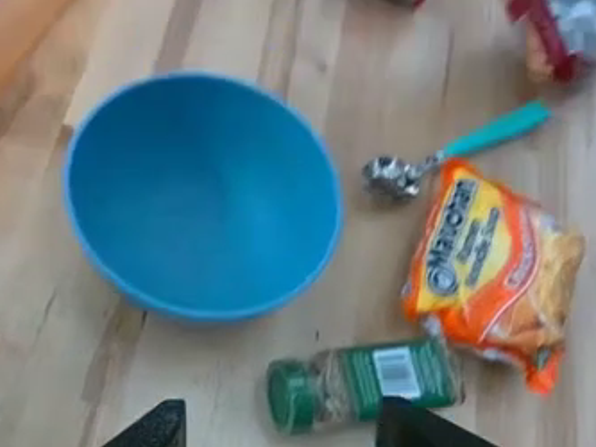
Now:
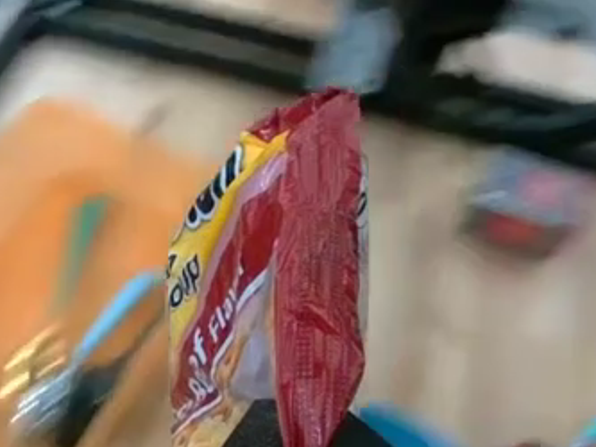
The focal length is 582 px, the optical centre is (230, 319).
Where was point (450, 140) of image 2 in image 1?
out of view
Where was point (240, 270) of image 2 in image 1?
out of view
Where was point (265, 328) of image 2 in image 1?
moved
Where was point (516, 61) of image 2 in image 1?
out of view
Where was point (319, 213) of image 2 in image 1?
out of view
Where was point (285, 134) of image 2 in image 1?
out of view
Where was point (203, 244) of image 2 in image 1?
out of view
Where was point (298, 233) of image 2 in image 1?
out of view
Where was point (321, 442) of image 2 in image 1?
on the gripper
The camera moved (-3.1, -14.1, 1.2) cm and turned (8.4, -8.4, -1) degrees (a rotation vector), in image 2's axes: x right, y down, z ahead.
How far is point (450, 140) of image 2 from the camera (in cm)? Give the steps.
Match in image 1: out of view, so can't triangulate
Estimated depth ≈ 54.3 cm
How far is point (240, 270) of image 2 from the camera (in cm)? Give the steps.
Match in image 1: out of view, so can't triangulate
Estimated depth ≈ 10.9 cm
